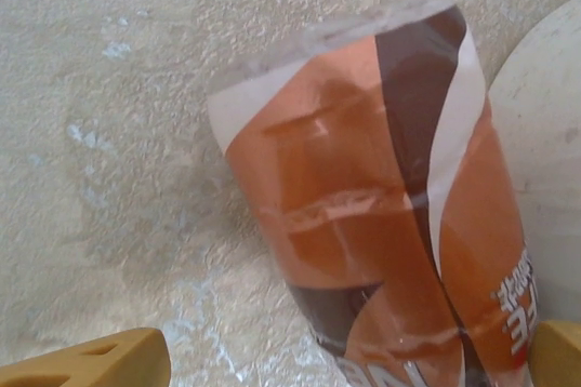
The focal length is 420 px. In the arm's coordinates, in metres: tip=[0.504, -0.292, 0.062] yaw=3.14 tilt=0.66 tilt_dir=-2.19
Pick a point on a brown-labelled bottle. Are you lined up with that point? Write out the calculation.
Brown-labelled bottle: at (368, 235)
Going straight down, the gripper lands at: (345, 342)
Gap right in the picture: about -0.004 m
Gap up in the picture: about 0.025 m
Picture right, in the arm's axes = (cos(yaw), sin(yaw)) = (cos(3.14), sin(3.14)) = (-1.000, 0.002)
Picture up, in the arm's axes = (-sin(yaw), cos(yaw)) = (-0.002, -1.000)
Move = gap right * picture right + gap up * picture up = -0.004 * (-1.000, 0.002) + 0.025 * (-0.002, -1.000) = (0.004, -0.025) m
Goal = tip + move = (0.504, -0.292) + (0.004, -0.025) = (0.508, -0.317) m
Length of the move = sqrt(0.004^2 + (-0.025)^2) = 0.025 m
Lined up (within 0.02 m)? 0.025 >= 0.02, so no
